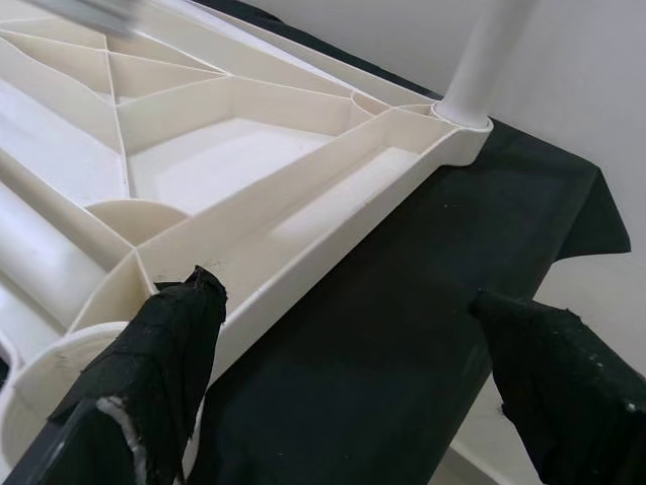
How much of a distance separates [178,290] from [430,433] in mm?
145

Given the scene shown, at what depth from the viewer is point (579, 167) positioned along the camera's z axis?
1.464ft

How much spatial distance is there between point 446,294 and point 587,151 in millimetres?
363

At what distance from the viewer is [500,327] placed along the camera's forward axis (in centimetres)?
9.1

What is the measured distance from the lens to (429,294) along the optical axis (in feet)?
0.82

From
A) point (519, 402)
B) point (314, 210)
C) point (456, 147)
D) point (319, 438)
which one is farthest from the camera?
point (456, 147)

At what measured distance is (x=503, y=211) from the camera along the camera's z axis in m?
0.34

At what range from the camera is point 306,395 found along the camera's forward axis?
188 millimetres

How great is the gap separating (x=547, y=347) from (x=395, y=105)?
354 millimetres

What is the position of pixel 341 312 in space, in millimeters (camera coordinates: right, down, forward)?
(10, 38, 228)

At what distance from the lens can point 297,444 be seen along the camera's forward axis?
17.0 centimetres

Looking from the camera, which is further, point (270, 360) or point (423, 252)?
point (423, 252)

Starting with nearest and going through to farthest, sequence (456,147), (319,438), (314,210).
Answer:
1. (319,438)
2. (314,210)
3. (456,147)

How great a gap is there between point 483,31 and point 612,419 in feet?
1.11

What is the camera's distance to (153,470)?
6.6 centimetres

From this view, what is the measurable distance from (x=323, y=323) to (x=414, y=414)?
0.06 metres

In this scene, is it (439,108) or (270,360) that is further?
(439,108)

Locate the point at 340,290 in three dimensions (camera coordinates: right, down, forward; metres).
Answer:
(0.010, 0.028, 0.238)

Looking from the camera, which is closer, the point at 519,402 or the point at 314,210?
the point at 519,402

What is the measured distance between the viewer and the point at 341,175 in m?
0.30

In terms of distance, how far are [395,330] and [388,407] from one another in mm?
46

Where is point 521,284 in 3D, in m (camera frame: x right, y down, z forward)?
(0.133, 0.028, 0.274)

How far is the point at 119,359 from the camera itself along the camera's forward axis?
0.06m
